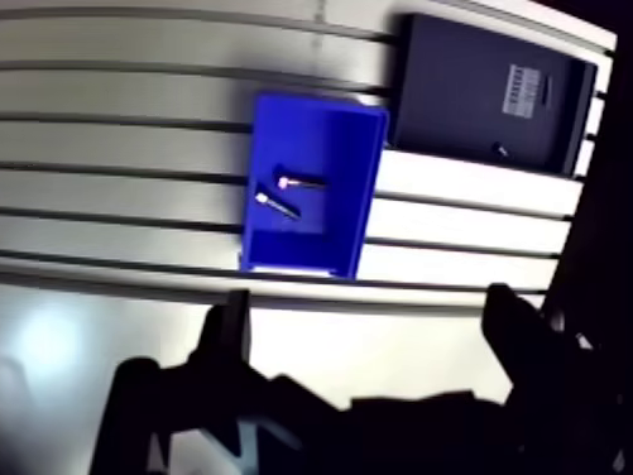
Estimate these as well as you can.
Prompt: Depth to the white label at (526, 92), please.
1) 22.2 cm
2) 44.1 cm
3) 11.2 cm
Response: 2)

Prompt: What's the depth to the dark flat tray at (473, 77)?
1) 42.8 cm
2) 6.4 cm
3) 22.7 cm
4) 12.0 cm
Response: 1)

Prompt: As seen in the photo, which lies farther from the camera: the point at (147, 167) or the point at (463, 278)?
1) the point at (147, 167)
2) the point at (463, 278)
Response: 2)

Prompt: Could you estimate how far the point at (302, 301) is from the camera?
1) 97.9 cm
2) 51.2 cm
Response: 2)

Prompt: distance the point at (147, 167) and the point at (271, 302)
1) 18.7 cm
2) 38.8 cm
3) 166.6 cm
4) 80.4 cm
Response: 1)

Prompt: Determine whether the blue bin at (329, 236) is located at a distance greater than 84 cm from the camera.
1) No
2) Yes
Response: 1)

